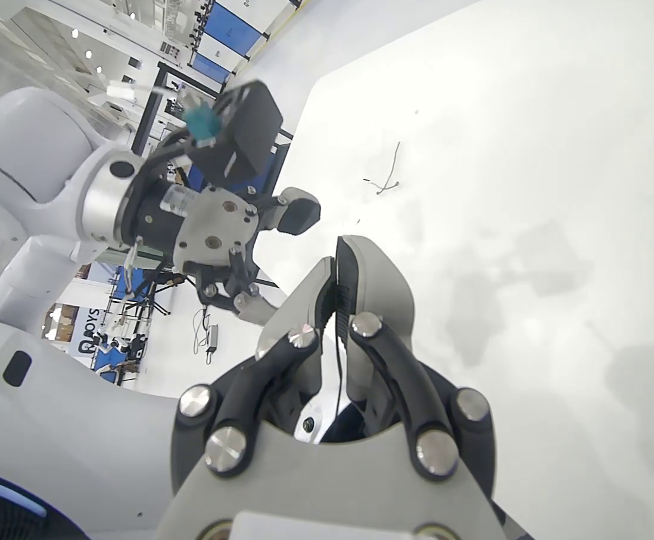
- the surface at <321, 433> depth (from camera) (centimetres): 90
- dist the surface at <71, 413> to the surface at <321, 433> (centimetres): 72
- the surface at <443, 263> distance from the surface at <455, 105> (centimetres): 24
- depth to the surface at <276, 323> (centimetres): 9
- the surface at <455, 105> depth from viewpoint (centimetres): 40
